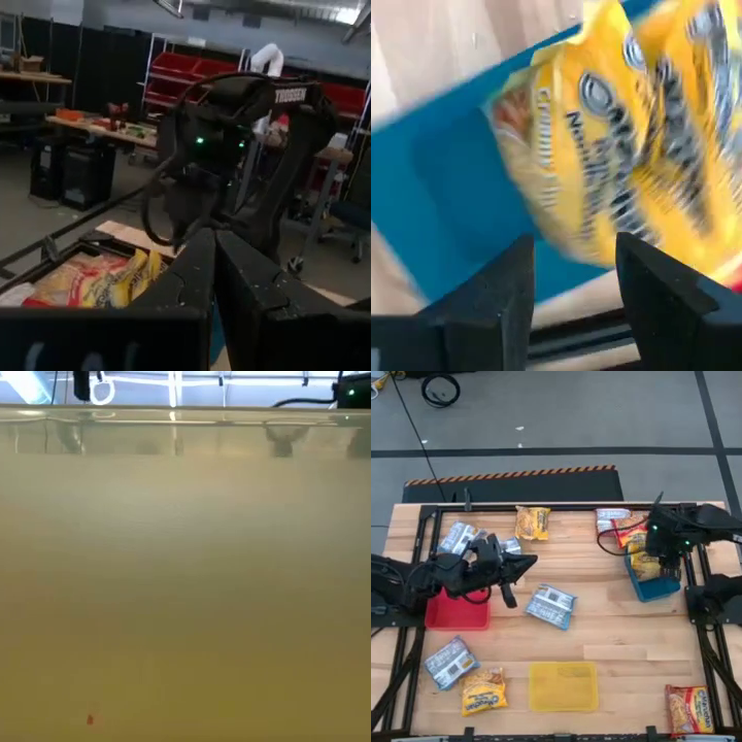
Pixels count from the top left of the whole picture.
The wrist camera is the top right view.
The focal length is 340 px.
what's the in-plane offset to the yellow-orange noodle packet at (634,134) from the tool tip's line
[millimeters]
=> About 27 millimeters right and 27 millimeters up.
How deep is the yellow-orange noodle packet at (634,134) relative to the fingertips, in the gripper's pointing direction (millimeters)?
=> 47 millimeters or so.
